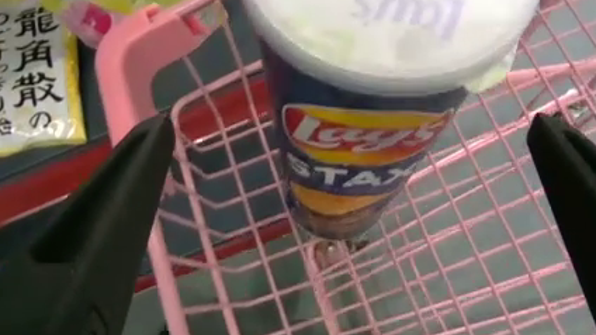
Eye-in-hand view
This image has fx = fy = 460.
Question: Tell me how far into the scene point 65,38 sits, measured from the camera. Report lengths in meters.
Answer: 0.454 m

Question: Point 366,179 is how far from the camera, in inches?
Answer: 6.2 in

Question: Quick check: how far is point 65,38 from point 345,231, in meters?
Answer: 0.363 m

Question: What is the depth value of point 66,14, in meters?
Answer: 0.385 m

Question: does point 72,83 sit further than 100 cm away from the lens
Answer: no

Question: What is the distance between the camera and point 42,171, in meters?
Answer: 0.445 m

